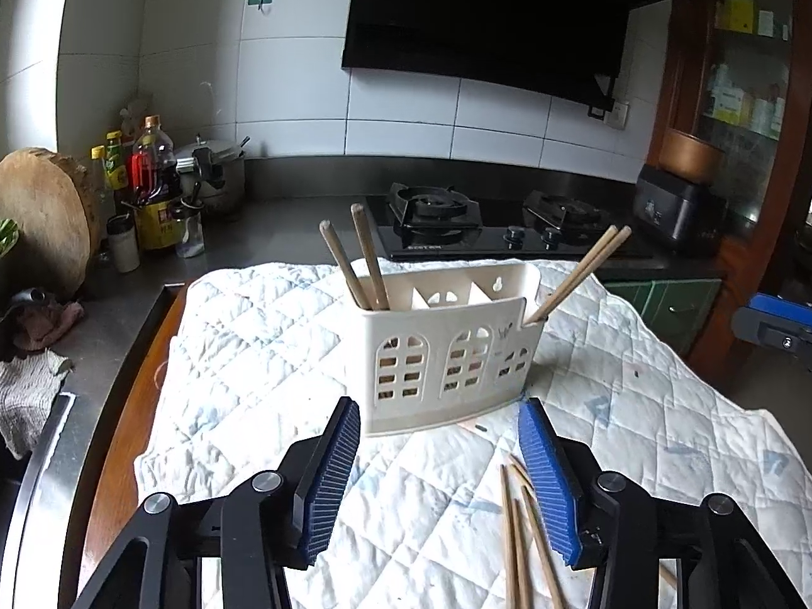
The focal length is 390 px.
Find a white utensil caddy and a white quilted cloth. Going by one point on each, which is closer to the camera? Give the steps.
White utensil caddy: at (451, 351), depth ≈ 32.7 cm
White quilted cloth: at (402, 607), depth ≈ 21.3 cm
Comparison: 21.3 < 32.7
Closer to the camera: white quilted cloth
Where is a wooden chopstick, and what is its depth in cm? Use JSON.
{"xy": [360, 218], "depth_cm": 20.4}
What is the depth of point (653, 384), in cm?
45.9
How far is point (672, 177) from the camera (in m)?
0.990
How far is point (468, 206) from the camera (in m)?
0.929
